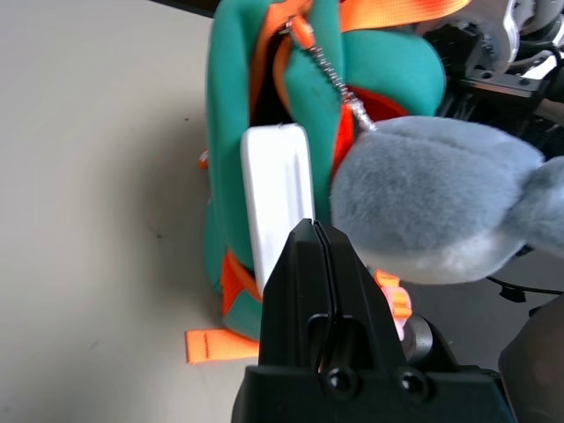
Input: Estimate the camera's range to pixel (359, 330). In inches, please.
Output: 3.1 in.
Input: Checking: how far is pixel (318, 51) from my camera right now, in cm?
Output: 16.0 cm.
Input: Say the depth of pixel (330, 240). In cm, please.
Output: 10.4 cm.
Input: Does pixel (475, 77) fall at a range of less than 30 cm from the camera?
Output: Yes.
